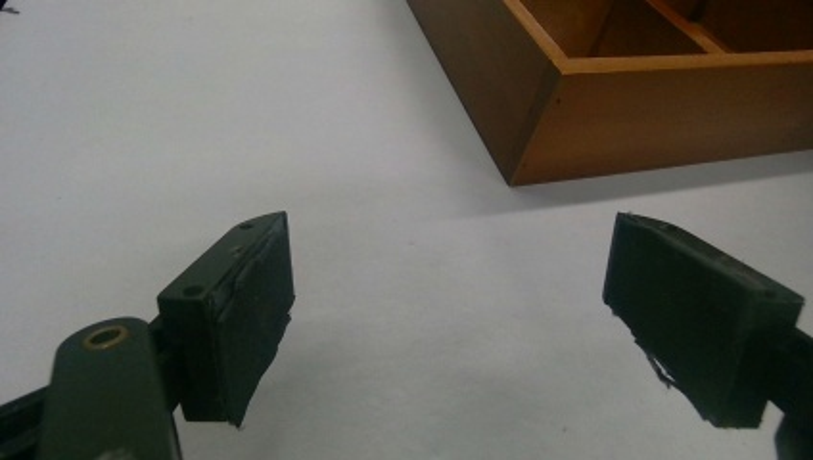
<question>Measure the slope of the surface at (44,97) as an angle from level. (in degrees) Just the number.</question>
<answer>0</answer>
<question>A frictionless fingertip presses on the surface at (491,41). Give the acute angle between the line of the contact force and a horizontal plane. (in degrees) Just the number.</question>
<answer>1</answer>
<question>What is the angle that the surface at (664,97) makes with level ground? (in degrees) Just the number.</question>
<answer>90</answer>
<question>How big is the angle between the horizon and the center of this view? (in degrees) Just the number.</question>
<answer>53</answer>
